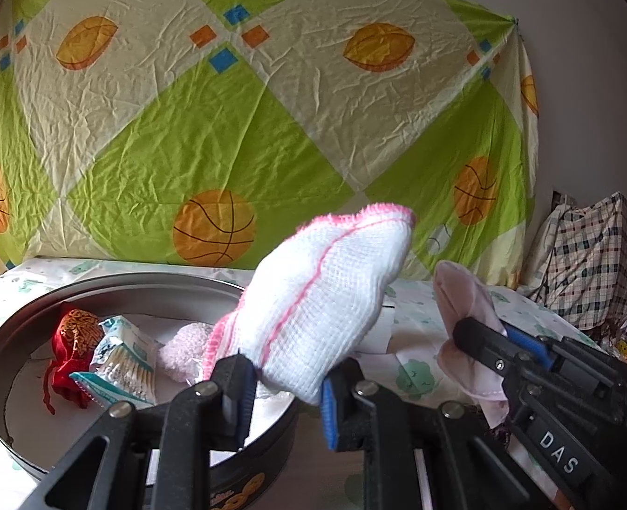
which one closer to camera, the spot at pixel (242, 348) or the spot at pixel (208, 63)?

the spot at pixel (242, 348)

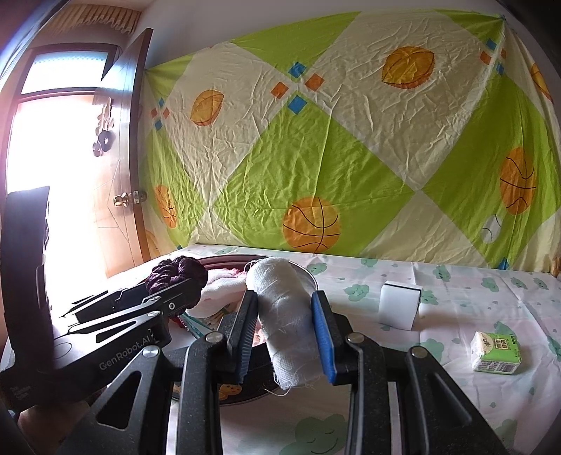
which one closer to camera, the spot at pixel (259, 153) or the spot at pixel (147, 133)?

the spot at pixel (259, 153)

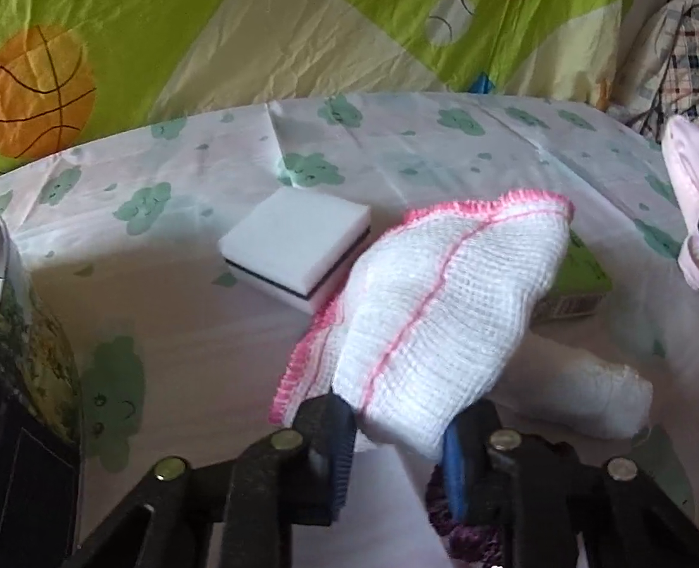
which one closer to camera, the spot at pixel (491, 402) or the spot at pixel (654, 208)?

the spot at pixel (491, 402)

